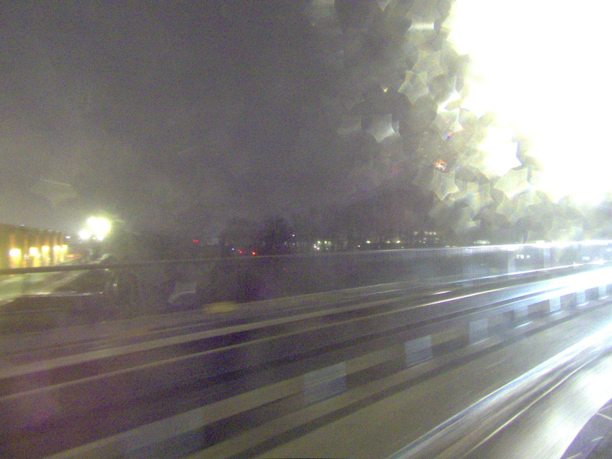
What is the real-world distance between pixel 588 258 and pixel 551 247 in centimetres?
320

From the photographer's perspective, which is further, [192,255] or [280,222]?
[280,222]

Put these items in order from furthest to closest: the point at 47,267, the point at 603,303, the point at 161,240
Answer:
the point at 161,240 → the point at 603,303 → the point at 47,267

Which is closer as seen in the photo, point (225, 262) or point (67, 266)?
point (67, 266)

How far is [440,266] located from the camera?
921cm

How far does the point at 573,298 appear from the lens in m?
7.31

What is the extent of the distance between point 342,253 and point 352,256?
26 centimetres

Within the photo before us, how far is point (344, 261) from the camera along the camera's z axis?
7.21 meters

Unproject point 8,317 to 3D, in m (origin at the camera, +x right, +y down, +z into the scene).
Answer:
(-27.07, 7.67, 34.41)

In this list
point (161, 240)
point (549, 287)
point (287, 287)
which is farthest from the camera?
point (287, 287)

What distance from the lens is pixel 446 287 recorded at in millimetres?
9387

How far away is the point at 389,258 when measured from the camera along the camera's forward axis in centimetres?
806

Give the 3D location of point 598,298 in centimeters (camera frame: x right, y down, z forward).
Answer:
(587, 134, 769)

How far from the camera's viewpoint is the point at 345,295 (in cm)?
6822

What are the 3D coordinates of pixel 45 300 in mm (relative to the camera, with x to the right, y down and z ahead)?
(-29035, 7632, 42112)

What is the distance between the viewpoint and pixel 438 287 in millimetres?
9527

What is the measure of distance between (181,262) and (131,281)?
0.66 meters

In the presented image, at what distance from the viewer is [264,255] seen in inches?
236

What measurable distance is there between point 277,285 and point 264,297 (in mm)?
15156

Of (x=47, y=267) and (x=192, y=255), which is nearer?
(x=47, y=267)

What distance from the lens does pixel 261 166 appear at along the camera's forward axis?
1990 millimetres

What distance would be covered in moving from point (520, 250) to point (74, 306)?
4656cm

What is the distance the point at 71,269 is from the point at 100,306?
60989mm
